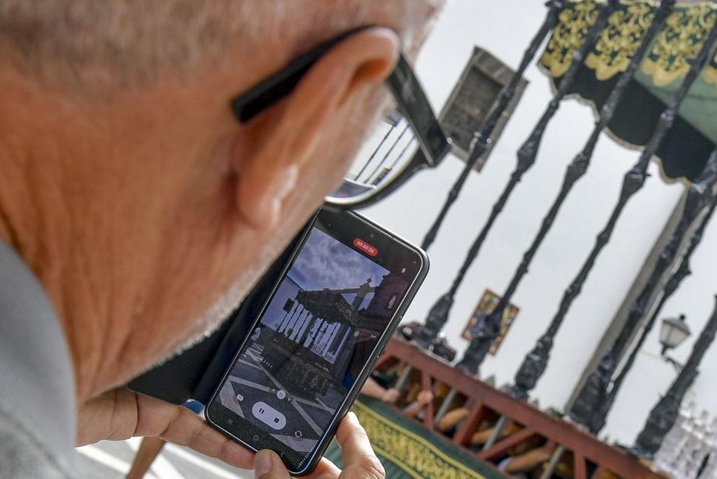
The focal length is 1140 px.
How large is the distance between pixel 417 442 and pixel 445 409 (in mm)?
282

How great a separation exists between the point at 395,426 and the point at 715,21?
328cm

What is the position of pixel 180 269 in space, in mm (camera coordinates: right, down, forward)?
(-128, 23, 834)

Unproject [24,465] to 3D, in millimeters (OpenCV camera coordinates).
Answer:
(-179, 122, 618)

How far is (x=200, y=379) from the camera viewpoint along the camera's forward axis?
1.49 metres

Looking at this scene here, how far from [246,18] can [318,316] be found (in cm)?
87

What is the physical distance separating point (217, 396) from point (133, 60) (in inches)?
33.1

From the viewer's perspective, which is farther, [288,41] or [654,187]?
[654,187]

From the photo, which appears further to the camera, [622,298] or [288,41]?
[622,298]

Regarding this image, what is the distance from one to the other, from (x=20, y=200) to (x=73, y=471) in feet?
0.61

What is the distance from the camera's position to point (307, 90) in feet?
2.54

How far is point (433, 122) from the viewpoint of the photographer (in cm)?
107

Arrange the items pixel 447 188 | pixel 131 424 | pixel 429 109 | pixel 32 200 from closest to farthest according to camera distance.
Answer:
pixel 32 200, pixel 429 109, pixel 131 424, pixel 447 188

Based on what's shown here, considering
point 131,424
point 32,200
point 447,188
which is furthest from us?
point 447,188

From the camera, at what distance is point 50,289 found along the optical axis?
774mm

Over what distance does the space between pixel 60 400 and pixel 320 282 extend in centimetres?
90

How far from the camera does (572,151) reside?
16.9 m

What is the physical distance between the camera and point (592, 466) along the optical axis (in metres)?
5.83

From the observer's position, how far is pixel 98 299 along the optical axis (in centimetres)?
81

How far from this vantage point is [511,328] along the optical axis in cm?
1665

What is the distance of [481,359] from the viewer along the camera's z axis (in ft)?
23.0

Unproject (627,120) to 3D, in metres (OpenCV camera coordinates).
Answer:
(2.45, -1.08, 10.36)
